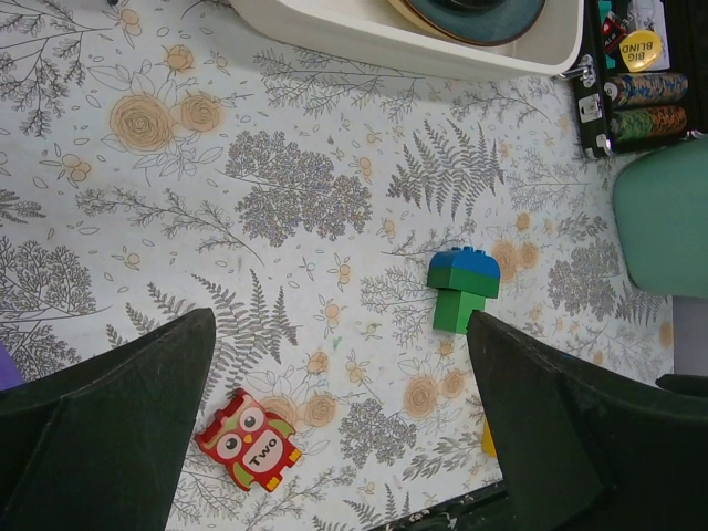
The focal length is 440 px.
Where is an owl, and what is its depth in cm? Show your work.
Pixel: (247, 439)
Edges: (216, 414), (281, 470)
Apparent size = sqrt((281 - 216)**2 + (470 - 414)**2) = 86 px
True size ~ 6.6 cm
Distance = focal length * true size / apparent size = 440 * 6.6 / 86 = 33.8 cm
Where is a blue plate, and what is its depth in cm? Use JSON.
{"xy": [500, 24], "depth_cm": 40.6}
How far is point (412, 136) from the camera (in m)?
0.407
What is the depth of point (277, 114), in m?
0.342
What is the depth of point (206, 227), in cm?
31.5
